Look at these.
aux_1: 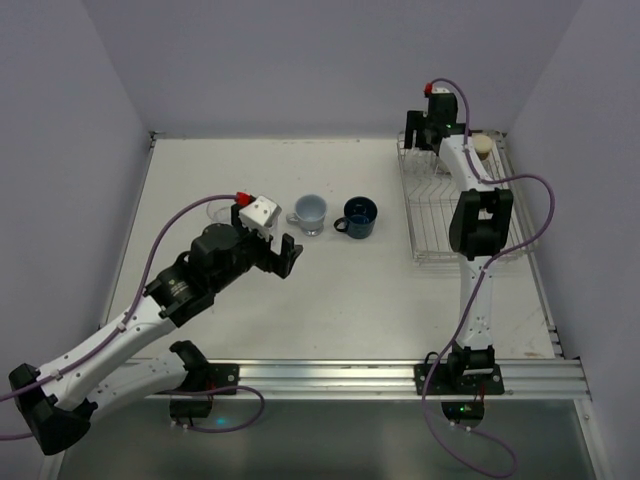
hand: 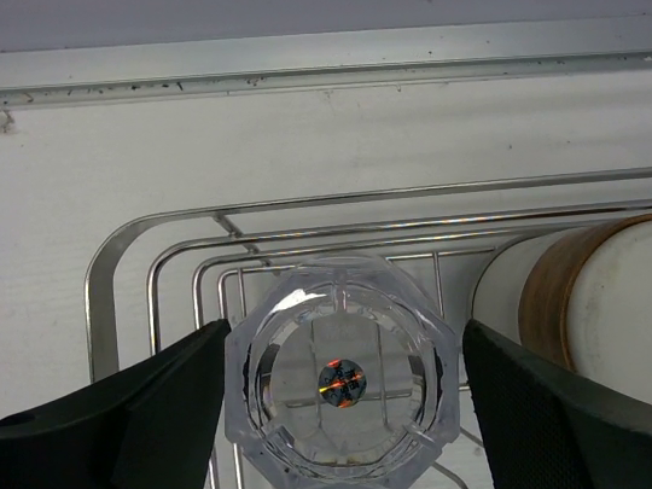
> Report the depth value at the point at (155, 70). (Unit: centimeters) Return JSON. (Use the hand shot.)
{"answer_cm": 25.5}
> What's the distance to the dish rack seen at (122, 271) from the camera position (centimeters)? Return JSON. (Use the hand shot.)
{"answer_cm": 24.7}
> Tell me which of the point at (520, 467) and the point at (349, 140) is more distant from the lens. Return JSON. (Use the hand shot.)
{"answer": "point at (349, 140)"}
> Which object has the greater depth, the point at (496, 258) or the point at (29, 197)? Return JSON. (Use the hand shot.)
{"answer": "point at (29, 197)"}
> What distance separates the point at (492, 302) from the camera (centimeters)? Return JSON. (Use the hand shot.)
{"answer_cm": 19.5}
